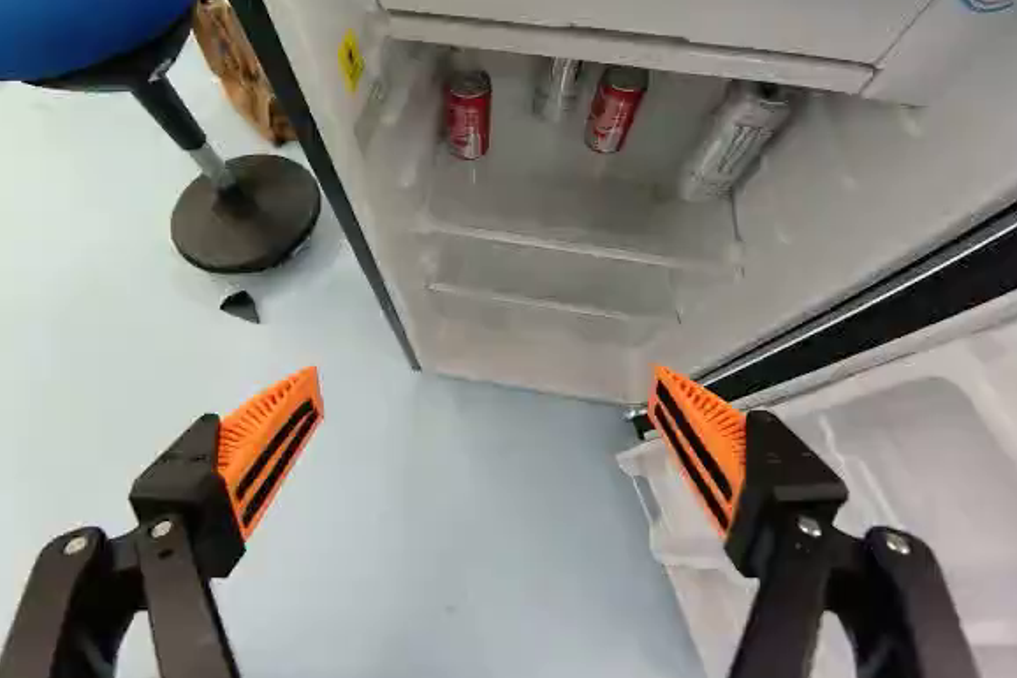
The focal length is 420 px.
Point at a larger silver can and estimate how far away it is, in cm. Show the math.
Location: (738, 141)
Edges: (710, 129), (756, 157)
Apparent size = √((756 - 710)² + (157 - 129)²) = 54 px
Physical size ≈ 6.0 cm
Depth = focal length × physical size / apparent size = 420 × 6.0 / 54 = 46.7 cm
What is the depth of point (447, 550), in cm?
68.0
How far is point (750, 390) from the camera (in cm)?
45.6
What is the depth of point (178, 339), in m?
0.838
